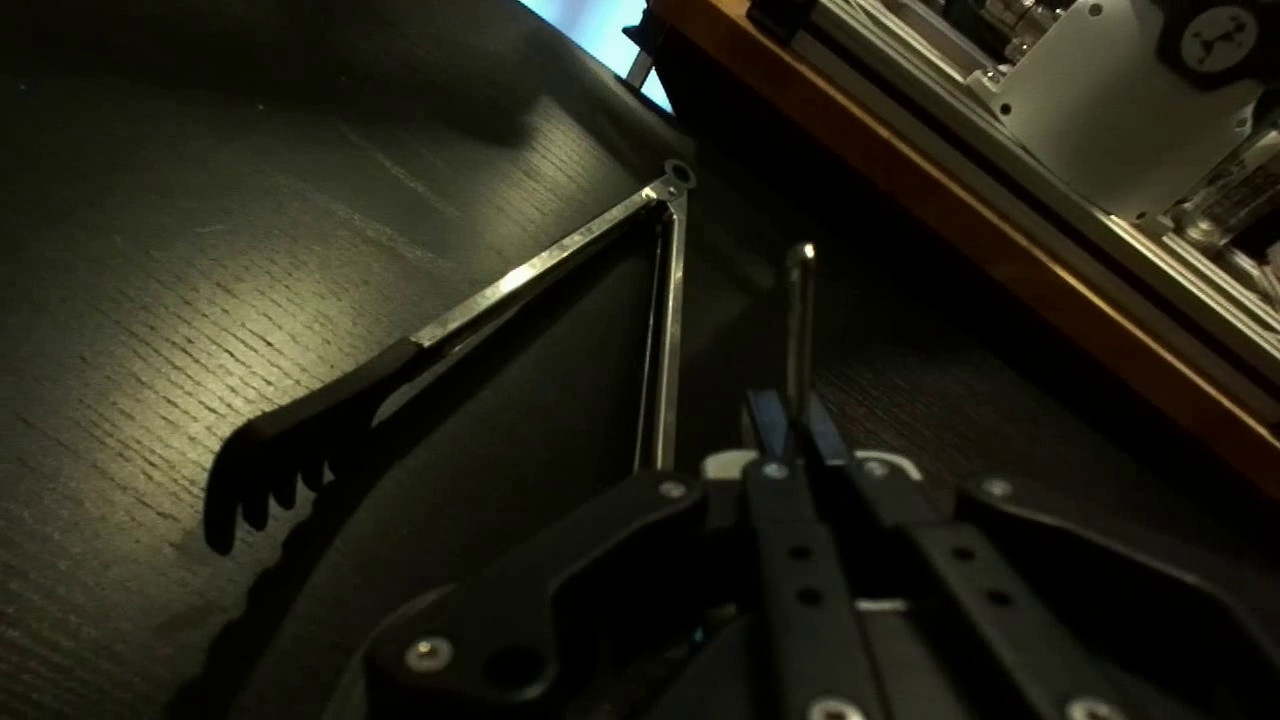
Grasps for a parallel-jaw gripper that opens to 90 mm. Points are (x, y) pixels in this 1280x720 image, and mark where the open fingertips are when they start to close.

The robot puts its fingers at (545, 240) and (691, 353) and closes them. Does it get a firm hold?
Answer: Yes

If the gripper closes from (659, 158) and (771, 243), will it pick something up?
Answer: No

